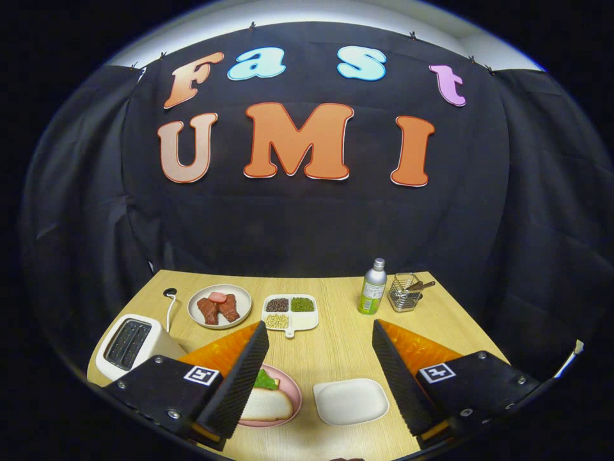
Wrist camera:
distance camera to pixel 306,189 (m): 0.735
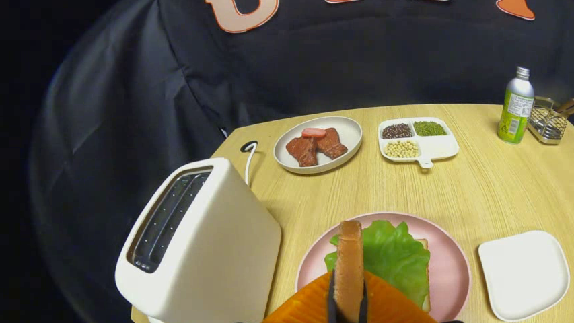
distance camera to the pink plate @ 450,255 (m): 0.184
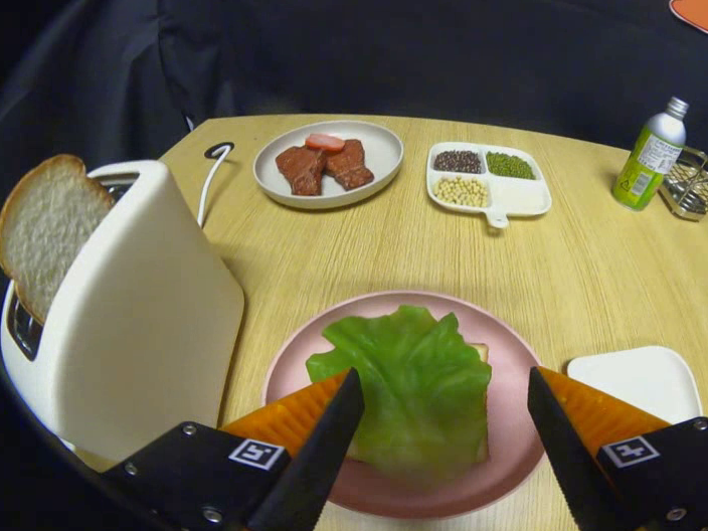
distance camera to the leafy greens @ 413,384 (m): 0.210
